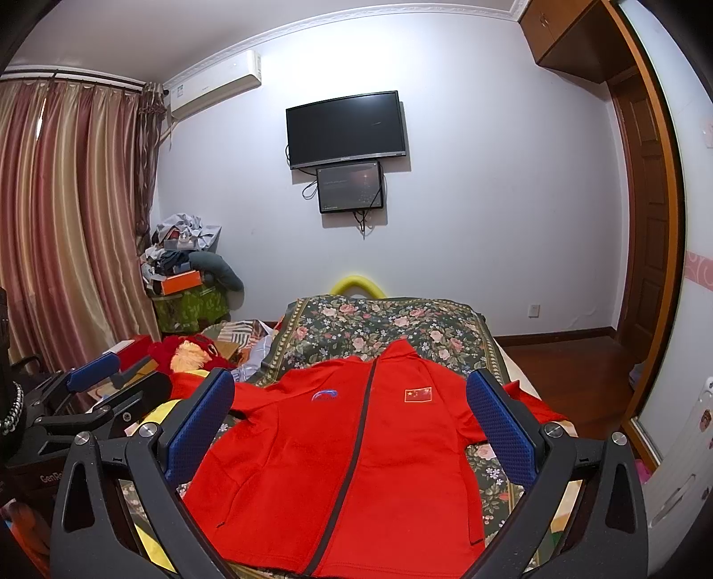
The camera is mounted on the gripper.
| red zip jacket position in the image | (357,454) |
